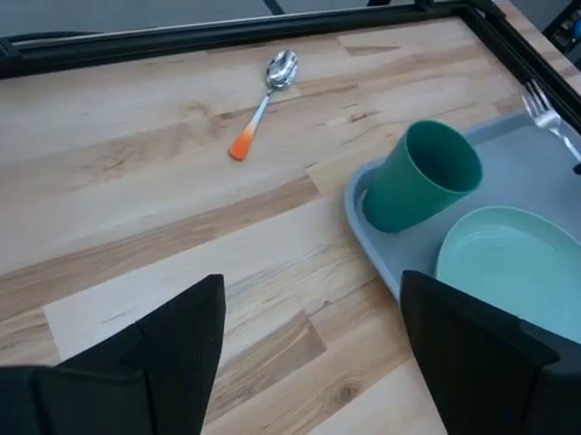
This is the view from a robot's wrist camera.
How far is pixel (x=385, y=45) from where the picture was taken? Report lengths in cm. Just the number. 59.1
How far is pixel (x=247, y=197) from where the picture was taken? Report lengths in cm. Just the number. 38.5
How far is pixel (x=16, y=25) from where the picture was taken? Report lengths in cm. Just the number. 140.2
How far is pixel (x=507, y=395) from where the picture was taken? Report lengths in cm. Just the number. 6.5
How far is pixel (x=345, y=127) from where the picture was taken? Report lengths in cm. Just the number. 47.6
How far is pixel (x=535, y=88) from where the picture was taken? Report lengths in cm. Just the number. 64.8
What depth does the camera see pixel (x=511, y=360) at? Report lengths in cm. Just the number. 6.4
